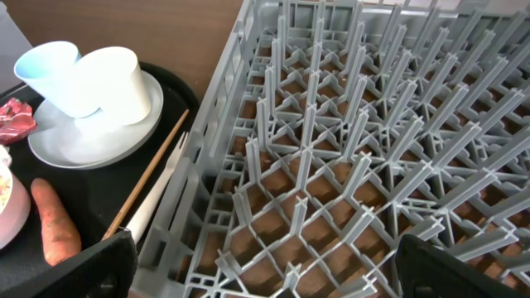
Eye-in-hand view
How far to the left or right of where the gripper is pointing is the chopstick near (151, 168)? I need it in inches. Just the number. Count right as positive. Answer: -5.6
How far forward, along the gripper's axis, is the chopstick near (151, 168) from the tips of the jaws? I need it in inches. Just the number. Answer: 8.9
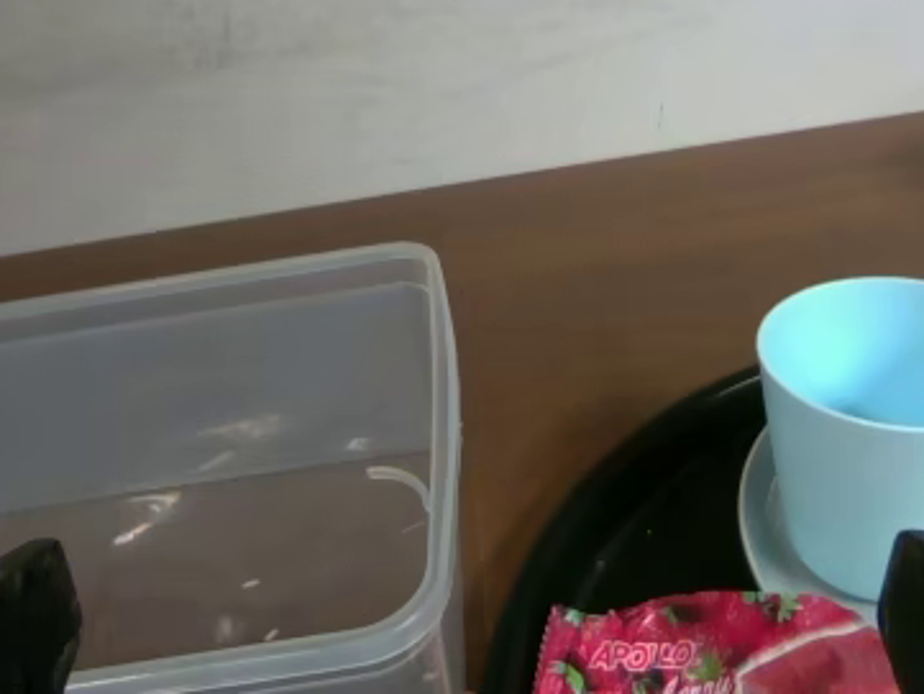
How far to the left or right of where the gripper is pointing is the wrapper near (715, 682)? I need it in inches. Just the number. Use signs: + is right. Answer: 2.6
How far forward, along the gripper's axis, is the wrapper near (715, 682) from the tips of the jaws? I need it in inches. Just the number. Answer: 3.5
